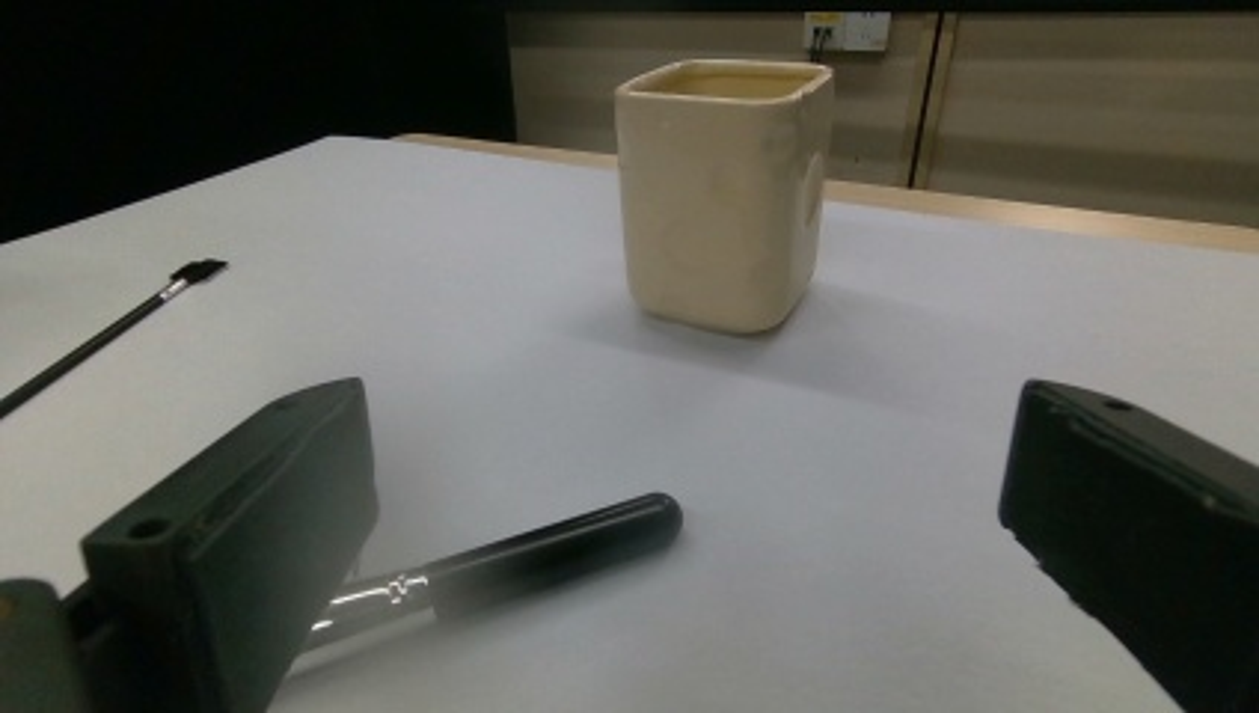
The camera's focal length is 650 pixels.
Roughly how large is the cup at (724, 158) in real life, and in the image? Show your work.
True size ≈ 13.4 cm
Opposite edges: (724, 60), (724, 331)
Size in the image = 331 - 60 = 271 px
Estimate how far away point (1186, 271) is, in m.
0.332
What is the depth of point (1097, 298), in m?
0.315
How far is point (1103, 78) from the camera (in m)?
1.200
